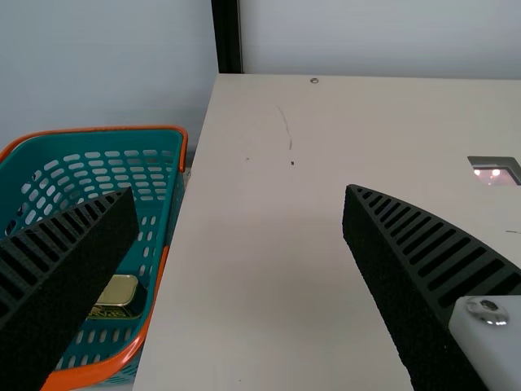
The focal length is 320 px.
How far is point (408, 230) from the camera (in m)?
0.094
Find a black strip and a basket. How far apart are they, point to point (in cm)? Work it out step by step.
Black strip: pixel (232, 22), depth: about 49.4 cm
Basket: pixel (53, 170), depth: about 53.6 cm
Difference in the image plane: about 38.5 cm
Depth difference = 53.6 - 49.4 = 4.2 cm
Straight-line distance = sqrt(difference in the image plane^2 + depth difference^2) = sqrt(38.5^2 + 4.2^2) = 38.7 cm
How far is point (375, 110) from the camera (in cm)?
48.1
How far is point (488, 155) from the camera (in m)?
0.416
